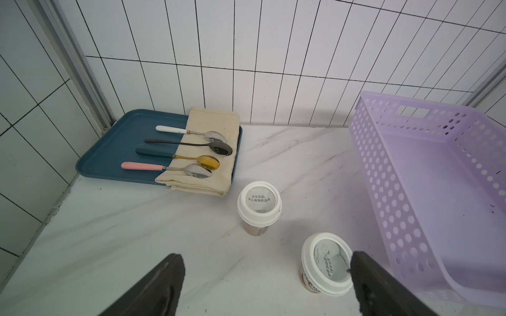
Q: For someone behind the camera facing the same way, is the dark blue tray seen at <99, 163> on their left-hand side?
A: yes
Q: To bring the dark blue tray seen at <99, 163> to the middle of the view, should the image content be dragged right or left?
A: right
